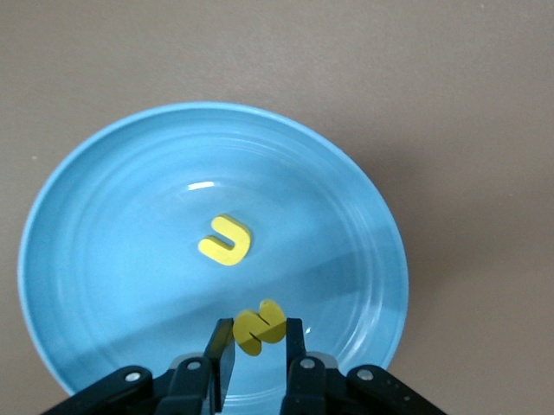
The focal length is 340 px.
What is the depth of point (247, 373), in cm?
19.8
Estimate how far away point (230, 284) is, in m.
0.188
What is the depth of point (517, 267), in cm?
19.6
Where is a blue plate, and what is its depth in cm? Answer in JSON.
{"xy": [104, 259], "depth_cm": 18.1}
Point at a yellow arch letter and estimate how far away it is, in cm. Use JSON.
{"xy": [241, 243], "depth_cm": 17.8}
